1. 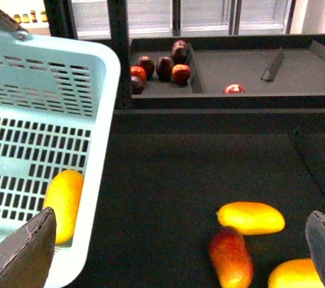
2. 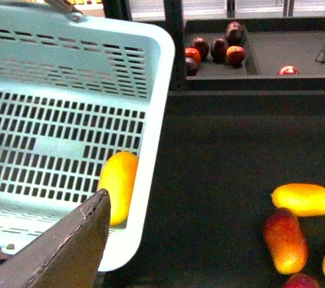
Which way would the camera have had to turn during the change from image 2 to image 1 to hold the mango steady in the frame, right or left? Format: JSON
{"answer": "left"}

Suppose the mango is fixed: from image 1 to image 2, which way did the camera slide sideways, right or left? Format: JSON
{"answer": "left"}

